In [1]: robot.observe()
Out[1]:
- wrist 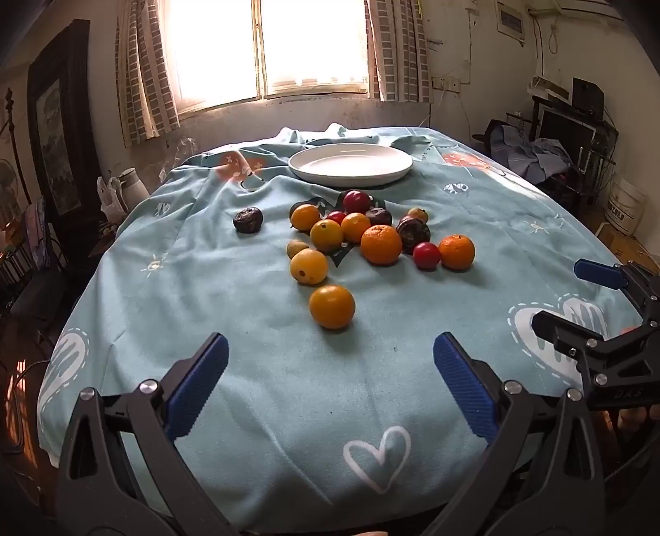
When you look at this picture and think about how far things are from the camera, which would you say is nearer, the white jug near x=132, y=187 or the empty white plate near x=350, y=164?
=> The empty white plate is closer to the camera.
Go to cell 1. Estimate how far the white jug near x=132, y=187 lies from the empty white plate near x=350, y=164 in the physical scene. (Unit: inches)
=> About 36.4 inches.
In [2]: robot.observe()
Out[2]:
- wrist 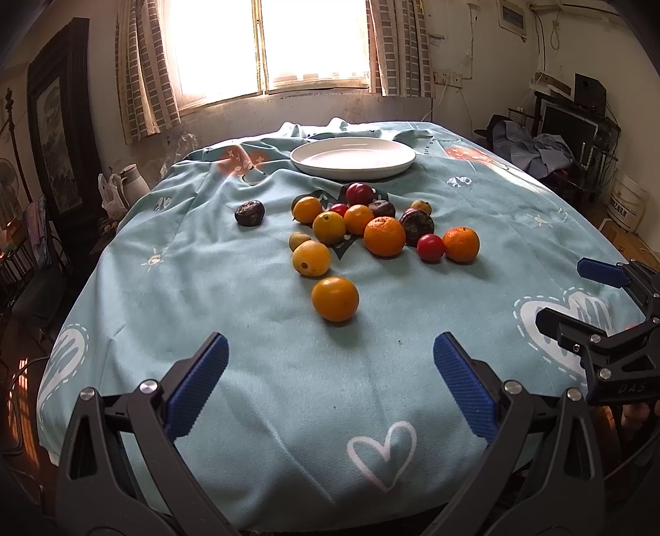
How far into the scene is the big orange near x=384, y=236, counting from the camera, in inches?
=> Its depth is about 10.2 inches.
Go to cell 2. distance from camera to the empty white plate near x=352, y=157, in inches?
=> The camera is 20.6 inches from the empty white plate near x=352, y=157.
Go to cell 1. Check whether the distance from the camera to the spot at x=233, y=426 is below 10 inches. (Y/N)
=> Y
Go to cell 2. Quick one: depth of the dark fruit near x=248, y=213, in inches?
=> Maybe 13.2 inches.
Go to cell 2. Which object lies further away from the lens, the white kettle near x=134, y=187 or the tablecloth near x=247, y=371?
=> The white kettle.
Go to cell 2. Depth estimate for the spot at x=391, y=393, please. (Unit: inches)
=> Around 5.9 inches.
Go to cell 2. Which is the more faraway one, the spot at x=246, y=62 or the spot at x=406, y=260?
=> The spot at x=246, y=62 is further away.
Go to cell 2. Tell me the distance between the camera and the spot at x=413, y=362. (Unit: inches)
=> Around 6.7 inches.
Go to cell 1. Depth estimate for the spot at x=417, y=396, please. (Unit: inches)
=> That's 6.0 inches.
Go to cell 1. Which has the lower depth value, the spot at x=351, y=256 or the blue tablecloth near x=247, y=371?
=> The blue tablecloth near x=247, y=371.
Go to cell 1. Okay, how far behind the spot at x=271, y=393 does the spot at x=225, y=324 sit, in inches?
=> 2.3 inches more distance.
